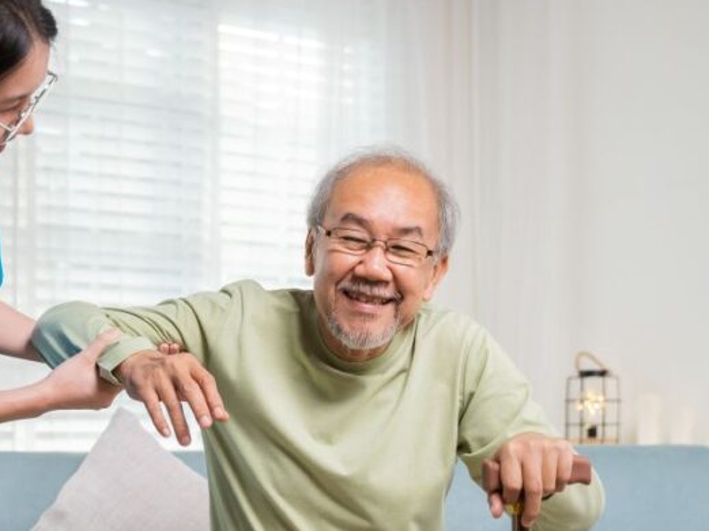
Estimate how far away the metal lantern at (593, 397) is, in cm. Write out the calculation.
Opposite edges: (586, 351), (584, 444)
Actual span ≈ 30.1 cm
Apparent span = √((586 - 584)² + (444 - 351)²) = 93 px
Focal length ≈ 1190 px
Distance from the camera = focal length · actual span / apparent span = 1190 · 30.1 / 93 = 385.2 cm
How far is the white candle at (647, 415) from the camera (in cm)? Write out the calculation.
Opposite edges: (648, 392), (648, 445)
Actual span ≈ 16.2 cm
Apparent span = 445 - 392 = 53 px
Distance from the camera = focal length · actual span / apparent span = 1190 · 16.2 / 53 = 363.7 cm
